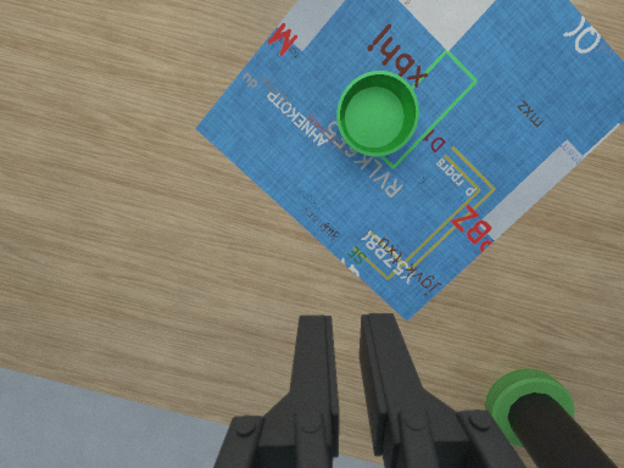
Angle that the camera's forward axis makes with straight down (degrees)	12 degrees
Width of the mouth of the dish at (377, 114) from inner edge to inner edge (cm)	7.0 cm
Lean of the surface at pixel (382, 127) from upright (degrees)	90 degrees
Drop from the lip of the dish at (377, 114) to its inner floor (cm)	2.5 cm
